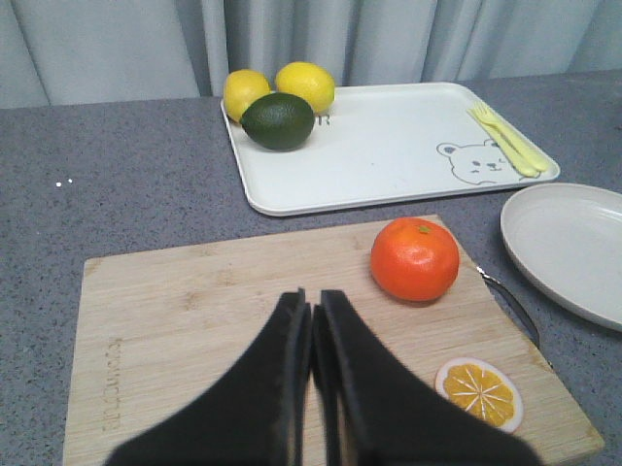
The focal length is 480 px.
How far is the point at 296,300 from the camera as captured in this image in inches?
4.48

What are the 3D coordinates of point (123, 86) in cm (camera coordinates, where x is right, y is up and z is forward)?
(-24.8, 16.4, 63.3)

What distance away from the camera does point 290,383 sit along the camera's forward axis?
78 mm

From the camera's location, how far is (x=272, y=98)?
545mm

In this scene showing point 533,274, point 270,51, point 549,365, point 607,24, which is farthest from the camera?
point 607,24

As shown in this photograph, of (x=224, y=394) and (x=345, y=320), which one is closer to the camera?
(x=224, y=394)

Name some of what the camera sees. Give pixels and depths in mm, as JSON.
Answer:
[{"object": "white tray", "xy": [389, 147], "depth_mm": 601}, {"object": "glossy orange", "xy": [413, 259], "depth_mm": 364}, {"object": "green lime", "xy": [278, 120], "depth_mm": 533}]

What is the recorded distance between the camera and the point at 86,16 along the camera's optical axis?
22.34 inches

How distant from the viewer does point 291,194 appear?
50.9 centimetres

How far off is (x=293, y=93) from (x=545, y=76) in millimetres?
489

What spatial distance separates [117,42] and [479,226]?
482 mm

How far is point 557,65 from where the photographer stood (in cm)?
85.8

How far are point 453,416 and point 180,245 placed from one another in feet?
1.310

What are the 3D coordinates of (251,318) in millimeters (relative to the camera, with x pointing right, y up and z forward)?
(-46, -82, 364)

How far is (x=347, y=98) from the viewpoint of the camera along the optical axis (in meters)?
0.698

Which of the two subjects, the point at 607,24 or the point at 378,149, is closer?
the point at 378,149

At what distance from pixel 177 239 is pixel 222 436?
0.401 meters

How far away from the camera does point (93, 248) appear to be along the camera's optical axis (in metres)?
0.429
